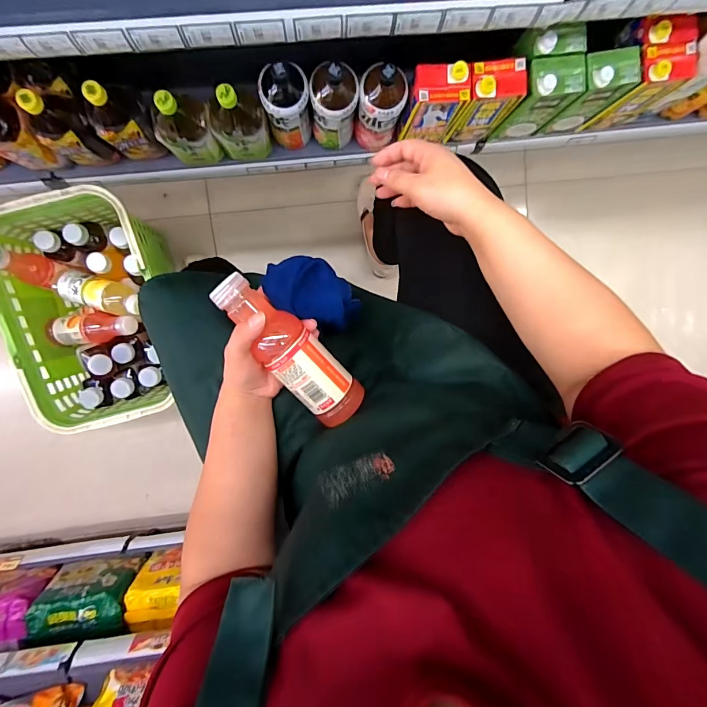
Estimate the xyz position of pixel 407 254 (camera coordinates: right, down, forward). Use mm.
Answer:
(77, -140, 542)

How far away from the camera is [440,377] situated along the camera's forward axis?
1.472ft

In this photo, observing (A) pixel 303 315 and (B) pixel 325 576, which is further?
(A) pixel 303 315

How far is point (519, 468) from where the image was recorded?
236mm

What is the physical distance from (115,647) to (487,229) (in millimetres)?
1001

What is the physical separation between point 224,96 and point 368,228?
395 mm

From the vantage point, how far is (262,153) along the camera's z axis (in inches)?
30.08

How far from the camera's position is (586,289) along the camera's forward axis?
339mm

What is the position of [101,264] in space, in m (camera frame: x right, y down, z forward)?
(-0.512, -0.180, 0.777)

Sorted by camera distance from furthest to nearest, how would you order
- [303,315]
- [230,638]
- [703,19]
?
[703,19]
[303,315]
[230,638]

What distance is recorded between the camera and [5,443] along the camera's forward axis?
1145 millimetres

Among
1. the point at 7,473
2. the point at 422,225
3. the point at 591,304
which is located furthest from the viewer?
the point at 7,473

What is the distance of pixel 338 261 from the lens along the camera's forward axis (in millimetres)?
989

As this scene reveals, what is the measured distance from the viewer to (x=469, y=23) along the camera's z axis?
511 millimetres

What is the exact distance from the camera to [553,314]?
0.36m

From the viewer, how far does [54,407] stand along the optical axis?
0.77 metres

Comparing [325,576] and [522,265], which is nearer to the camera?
[325,576]

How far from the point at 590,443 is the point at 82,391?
0.92 m

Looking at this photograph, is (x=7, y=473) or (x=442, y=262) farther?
(x=7, y=473)

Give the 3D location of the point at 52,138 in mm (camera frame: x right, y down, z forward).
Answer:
(-522, -373, 665)

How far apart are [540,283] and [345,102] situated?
516 mm

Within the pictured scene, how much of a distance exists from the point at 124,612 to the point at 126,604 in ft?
0.04

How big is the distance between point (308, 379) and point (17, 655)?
84.9 cm
